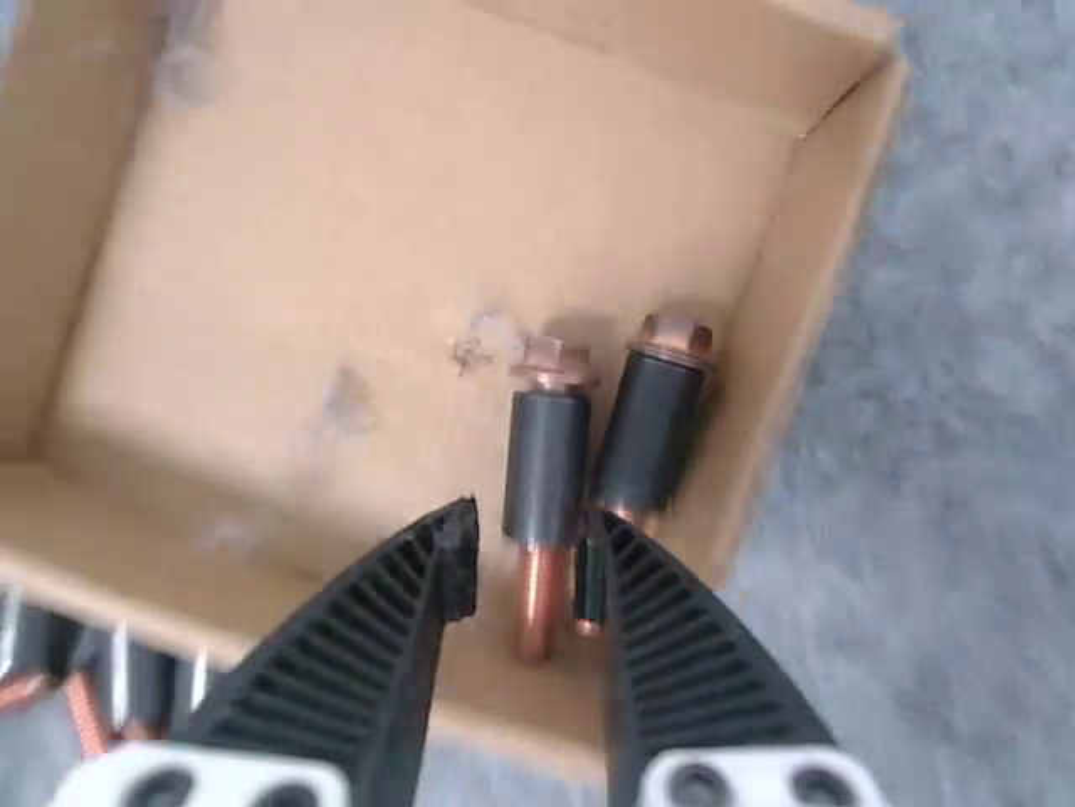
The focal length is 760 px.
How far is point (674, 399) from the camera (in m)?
0.171
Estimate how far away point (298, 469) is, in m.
0.185
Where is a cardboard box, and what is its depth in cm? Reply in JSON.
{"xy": [237, 399], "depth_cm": 18.7}
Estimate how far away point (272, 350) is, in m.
0.188
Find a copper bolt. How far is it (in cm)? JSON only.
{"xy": [540, 564], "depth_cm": 17.4}
